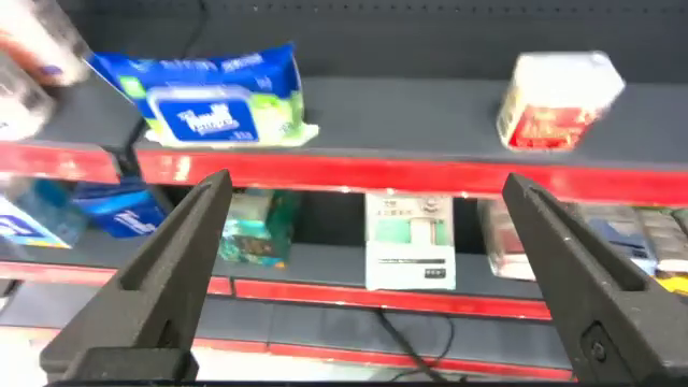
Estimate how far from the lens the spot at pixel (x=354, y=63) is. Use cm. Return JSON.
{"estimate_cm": 49}

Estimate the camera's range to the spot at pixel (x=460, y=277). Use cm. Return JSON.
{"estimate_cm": 72}

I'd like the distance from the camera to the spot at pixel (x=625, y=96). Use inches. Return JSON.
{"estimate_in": 17}

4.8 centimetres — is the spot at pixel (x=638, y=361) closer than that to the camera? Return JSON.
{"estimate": false}

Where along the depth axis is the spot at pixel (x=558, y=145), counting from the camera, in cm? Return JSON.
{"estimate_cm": 37}

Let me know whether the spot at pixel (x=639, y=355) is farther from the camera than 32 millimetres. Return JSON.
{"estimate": true}

